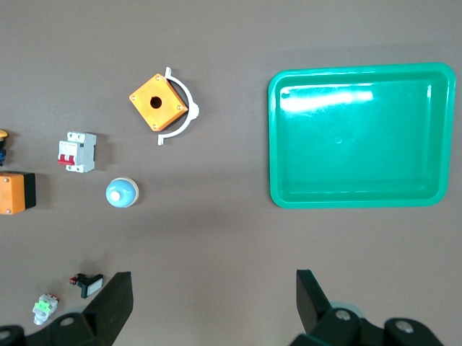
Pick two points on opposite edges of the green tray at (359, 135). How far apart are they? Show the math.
Actual span ≈ 26.2 cm
Opposite edges: (361, 66), (363, 206)
Span in the image = √((363 - 361)² + (206 - 66)²) = 140 px
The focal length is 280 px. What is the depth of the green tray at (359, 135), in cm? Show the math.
Depth = focal length · actual span / span in the image = 280 · 26.2 / 140 = 52.4 cm
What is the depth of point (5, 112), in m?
0.595
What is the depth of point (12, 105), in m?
0.591
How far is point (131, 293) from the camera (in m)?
0.146
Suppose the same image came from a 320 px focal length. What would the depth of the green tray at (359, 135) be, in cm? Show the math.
Depth = focal length · actual span / span in the image = 320 · 26.2 / 140 = 59.9 cm
